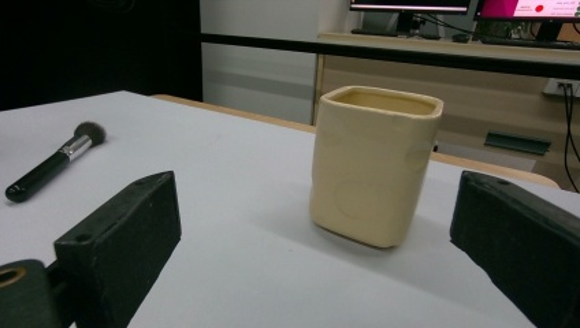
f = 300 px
Tell me: the cup or the black handle near [37, 178], which is nearer the camera?
the cup
Tell me if the cup would slide into a 0.11 metres opening without touching the sides. Answer yes or no.
yes
So how long's the cup, in m?
around 0.13 metres
